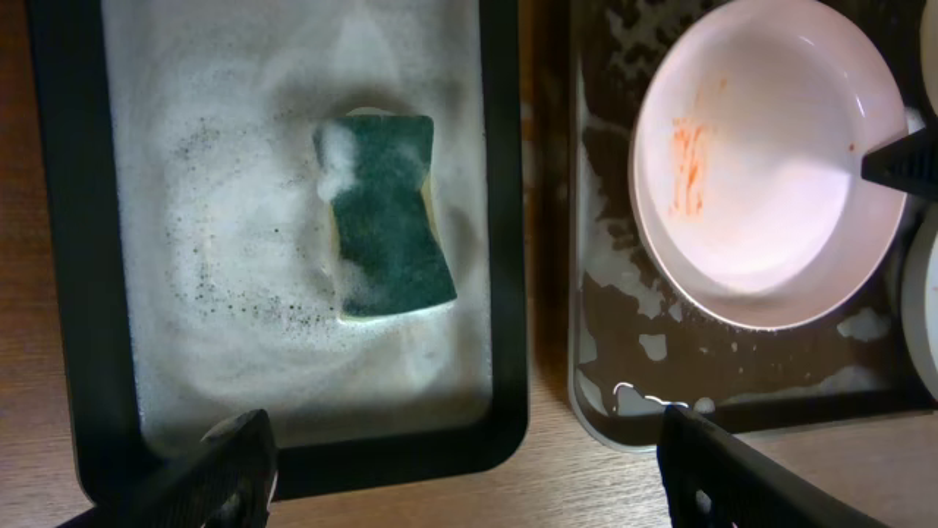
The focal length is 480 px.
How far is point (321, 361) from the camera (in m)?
0.238
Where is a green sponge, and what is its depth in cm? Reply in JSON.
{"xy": [373, 147], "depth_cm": 20.5}
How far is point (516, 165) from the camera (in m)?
0.239
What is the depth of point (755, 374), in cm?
29.7
